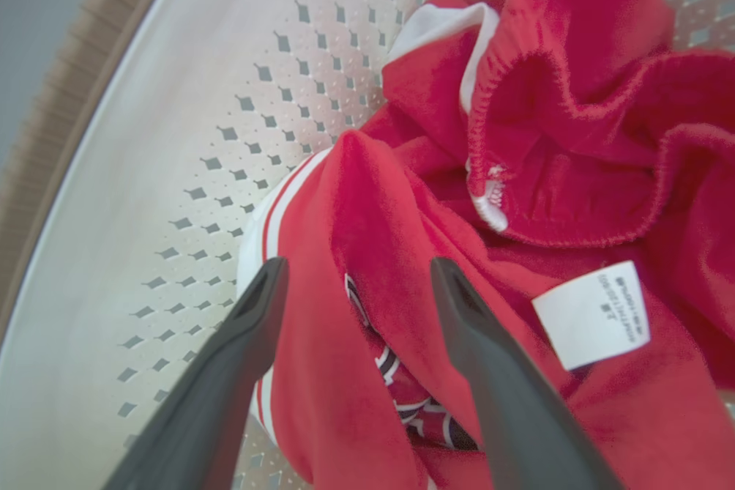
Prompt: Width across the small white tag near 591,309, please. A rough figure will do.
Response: It's about 3 centimetres across.

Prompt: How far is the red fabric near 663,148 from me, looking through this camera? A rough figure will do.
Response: I'd estimate 12 centimetres.

